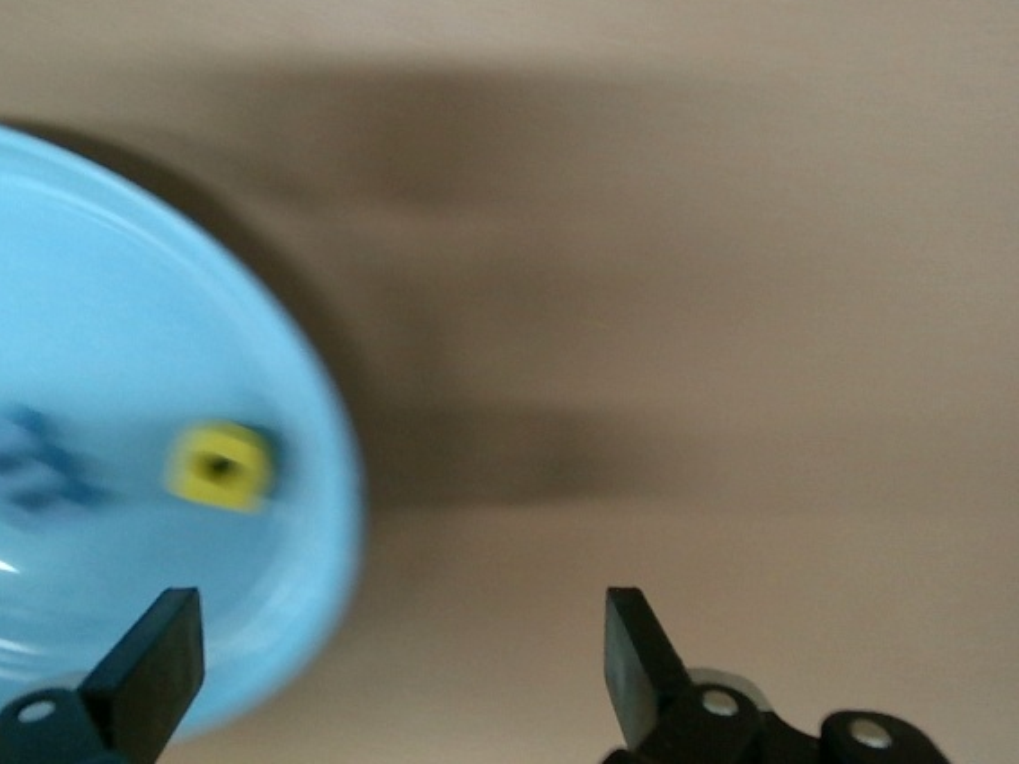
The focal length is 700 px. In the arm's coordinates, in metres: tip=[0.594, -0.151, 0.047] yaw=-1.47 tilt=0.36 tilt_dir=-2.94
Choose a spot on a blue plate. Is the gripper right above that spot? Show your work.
Blue plate: pixel (62, 324)
Spot straight below the gripper: (408, 469)
Gap right in the image ~ -0.090 m
Gap up in the image ~ 0.053 m
Image right, in the arm's axes = (cos(yaw), sin(yaw)) = (cos(-1.47), sin(-1.47)) = (0.101, -0.995)
Image up, in the arm's axes = (-sin(yaw), cos(yaw)) = (0.995, 0.101)
Move = gap right * image right + gap up * image up = -0.090 * (0.101, -0.995) + 0.053 * (0.995, 0.101) = (0.044, 0.095) m
New position = tip + move = (0.594, -0.151) + (0.044, 0.095) = (0.638, -0.056) m
Distance to move = sqrt(0.044**2 + 0.095**2) = 0.105 m
Lined up (within 0.02 m)? 0.105 >= 0.02, so no
